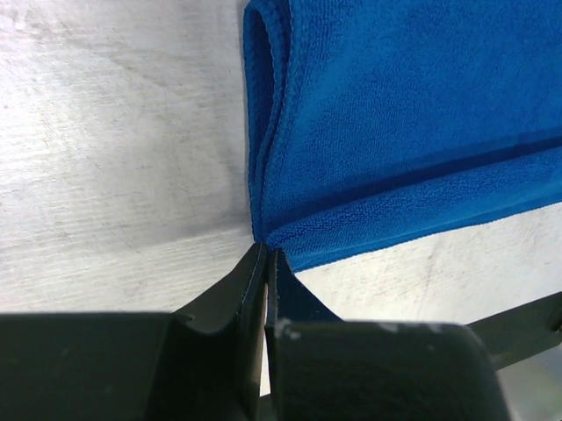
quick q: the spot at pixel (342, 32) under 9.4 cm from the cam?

No

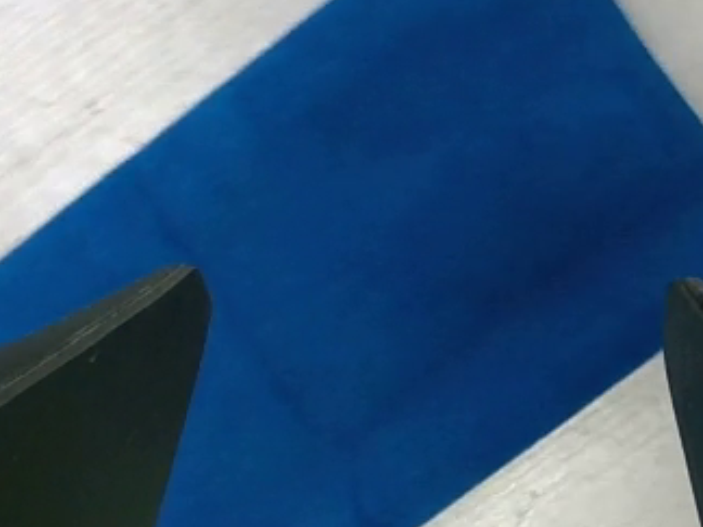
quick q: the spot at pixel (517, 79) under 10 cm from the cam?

No

